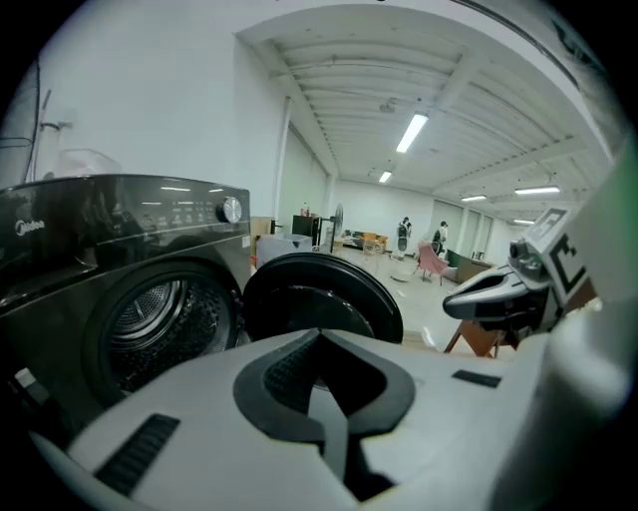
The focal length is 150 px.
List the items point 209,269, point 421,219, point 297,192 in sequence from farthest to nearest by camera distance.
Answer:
point 421,219 → point 297,192 → point 209,269

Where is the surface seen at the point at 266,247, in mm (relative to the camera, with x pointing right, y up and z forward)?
(-572, 89, 1598)

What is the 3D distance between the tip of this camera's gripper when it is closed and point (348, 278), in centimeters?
20.3

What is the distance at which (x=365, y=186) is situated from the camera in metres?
5.61

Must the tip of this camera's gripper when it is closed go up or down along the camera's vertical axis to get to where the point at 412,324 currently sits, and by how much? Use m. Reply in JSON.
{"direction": "down", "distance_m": 0.845}

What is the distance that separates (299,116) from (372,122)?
129.0 centimetres

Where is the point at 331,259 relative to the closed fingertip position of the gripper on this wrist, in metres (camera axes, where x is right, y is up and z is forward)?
(0.019, 0.043, 0.210)

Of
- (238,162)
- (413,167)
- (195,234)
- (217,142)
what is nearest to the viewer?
(195,234)

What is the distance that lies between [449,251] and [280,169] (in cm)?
655.0

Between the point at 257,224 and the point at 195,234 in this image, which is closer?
the point at 195,234

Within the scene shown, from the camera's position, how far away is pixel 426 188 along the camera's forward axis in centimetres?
488.4

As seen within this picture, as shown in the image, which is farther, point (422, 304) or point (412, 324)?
point (422, 304)

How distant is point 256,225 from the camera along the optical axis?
5.248 feet

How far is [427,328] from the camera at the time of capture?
1574mm

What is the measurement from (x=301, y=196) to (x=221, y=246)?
3.08 m

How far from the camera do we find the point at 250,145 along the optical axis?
48.14 inches

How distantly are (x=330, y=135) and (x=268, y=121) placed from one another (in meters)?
2.11

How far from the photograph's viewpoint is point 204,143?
772mm

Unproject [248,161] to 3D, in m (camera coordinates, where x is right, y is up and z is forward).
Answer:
(-0.692, 0.930, 1.267)

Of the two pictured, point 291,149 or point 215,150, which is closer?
point 215,150

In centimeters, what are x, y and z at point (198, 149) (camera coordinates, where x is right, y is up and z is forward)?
(-83.4, 73.8, 74.8)

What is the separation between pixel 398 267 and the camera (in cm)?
392.2

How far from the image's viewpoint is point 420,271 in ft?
13.05

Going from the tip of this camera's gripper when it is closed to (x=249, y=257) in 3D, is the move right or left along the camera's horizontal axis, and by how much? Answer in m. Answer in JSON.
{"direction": "left", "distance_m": 0.237}

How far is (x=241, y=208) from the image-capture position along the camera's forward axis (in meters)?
0.40

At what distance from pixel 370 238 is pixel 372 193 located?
182.6cm

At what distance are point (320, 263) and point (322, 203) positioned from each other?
16.970ft
